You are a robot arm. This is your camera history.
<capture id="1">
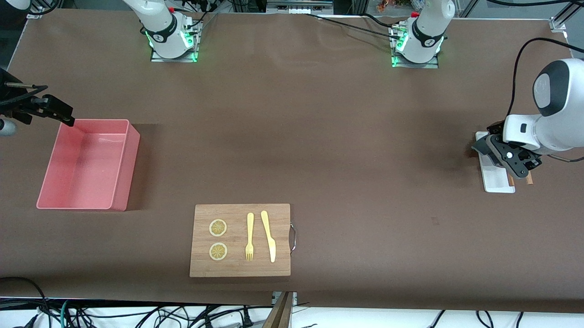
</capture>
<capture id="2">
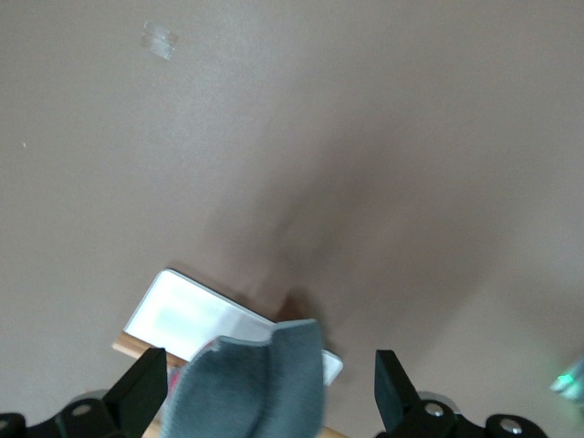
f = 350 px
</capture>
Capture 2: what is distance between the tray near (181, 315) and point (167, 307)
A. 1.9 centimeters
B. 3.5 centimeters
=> A
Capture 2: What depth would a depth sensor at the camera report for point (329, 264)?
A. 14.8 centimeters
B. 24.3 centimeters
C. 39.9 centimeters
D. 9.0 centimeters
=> C
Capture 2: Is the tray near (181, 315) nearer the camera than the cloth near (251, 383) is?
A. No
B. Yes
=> A
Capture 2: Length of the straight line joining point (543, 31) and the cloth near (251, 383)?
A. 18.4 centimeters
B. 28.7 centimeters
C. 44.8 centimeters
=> C
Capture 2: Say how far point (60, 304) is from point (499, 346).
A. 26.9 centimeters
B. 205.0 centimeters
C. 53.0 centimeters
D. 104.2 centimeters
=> C
